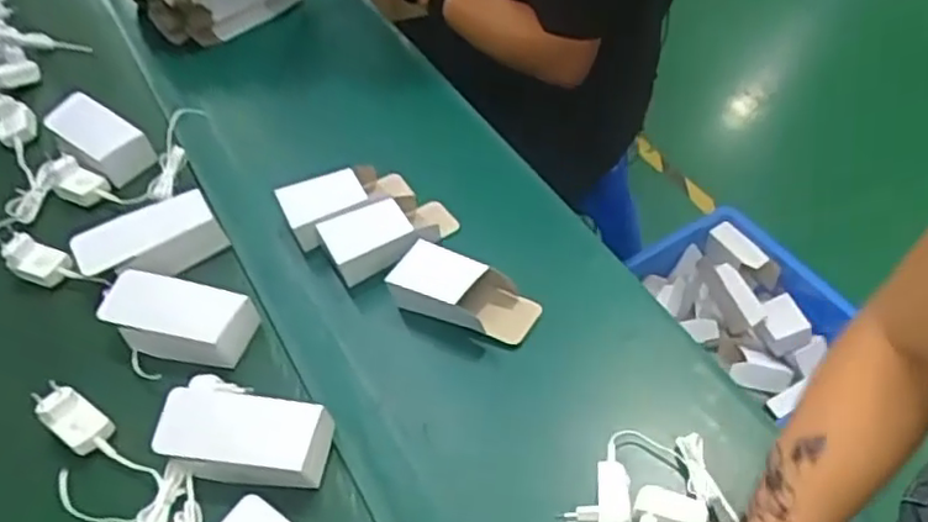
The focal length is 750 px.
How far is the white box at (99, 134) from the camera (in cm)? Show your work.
Edge pixels: (54, 108), (147, 171)
Actual span ≈ 14.3 cm
Span in pixels = √((147 − 54)² + (171 − 108)²) = 112 px
Distance = focal length × actual span / span in pixels = 750 × 14.3 / 112 = 95.8 cm
